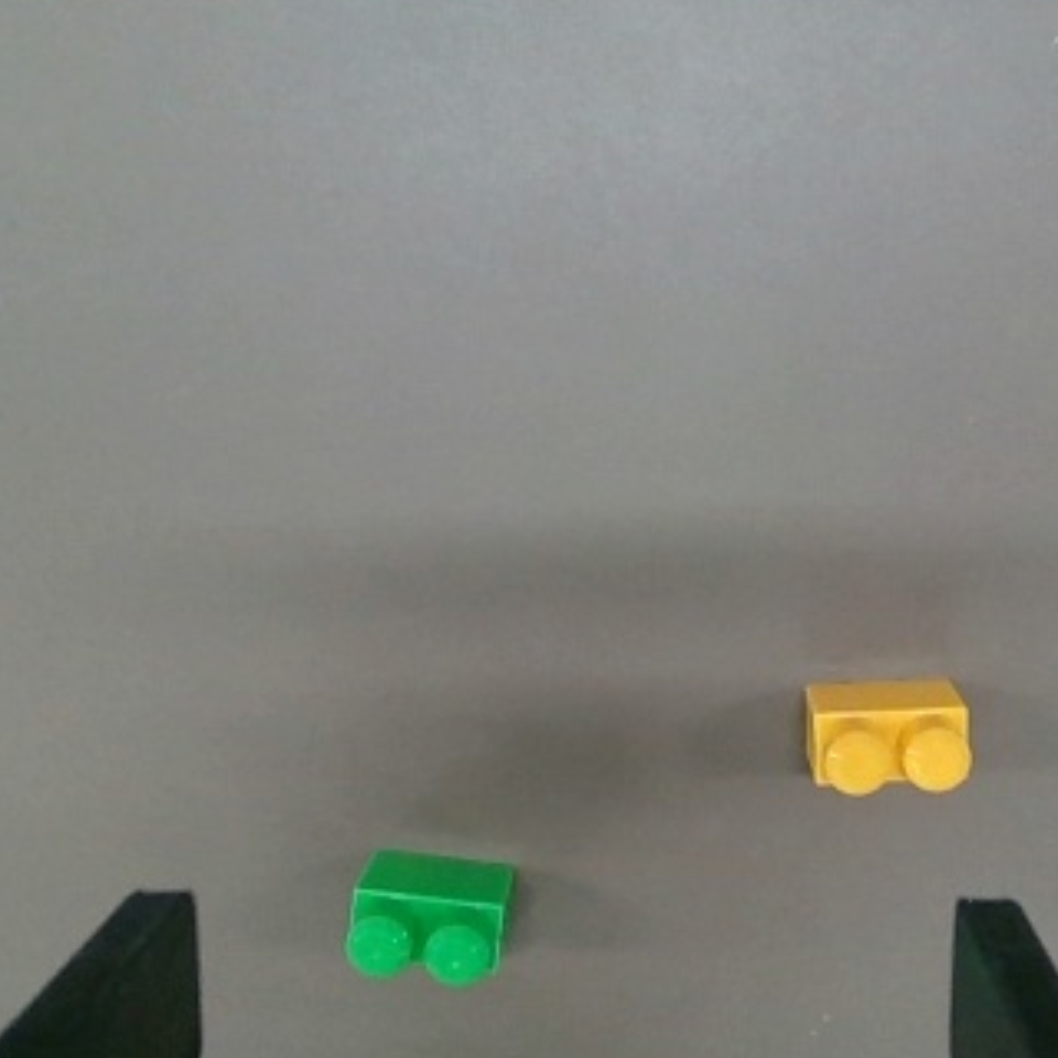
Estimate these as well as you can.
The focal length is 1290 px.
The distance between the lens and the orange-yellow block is 0.51 m.
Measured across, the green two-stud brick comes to 0.04 m.
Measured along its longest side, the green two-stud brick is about 0.06 m.
